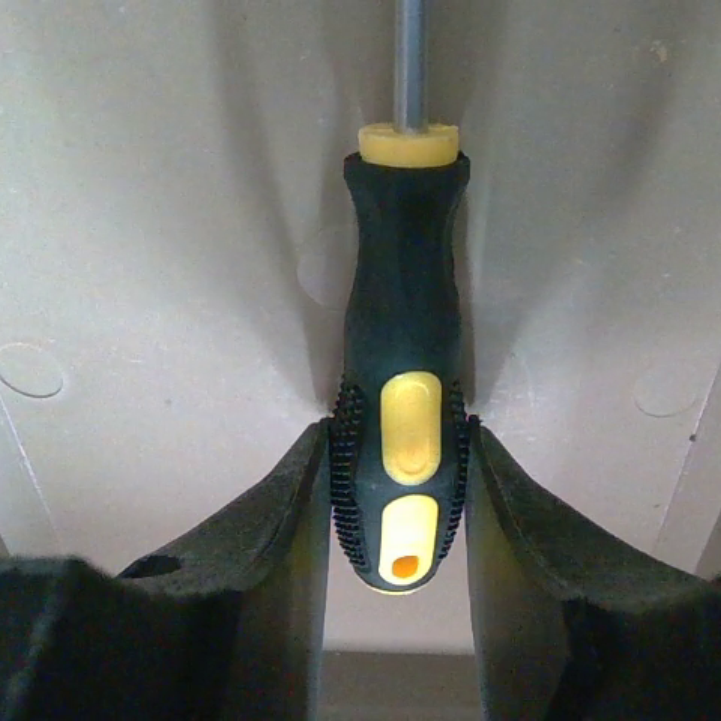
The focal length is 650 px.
the thin grey shaft forward distance from tips along the gripper's axis:
2.6 cm
lateral correction for the thin grey shaft:
right 0.1 cm
range to the screwdriver from gripper tips:
2.5 cm
